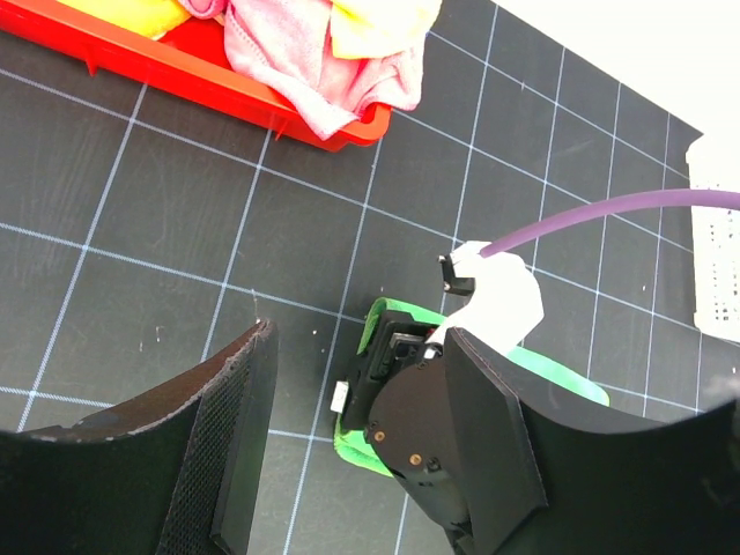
- How far are the pincers' tips from the cloth located at (368,28) (cm)?
- 27.6 cm
- would 10 cm of forward travel leave the gripper short of the towel located at (275,39)
Return a boolean.
- True
- Figure out whether the towel located at (275,39) lies left or right of the hand.
- Left
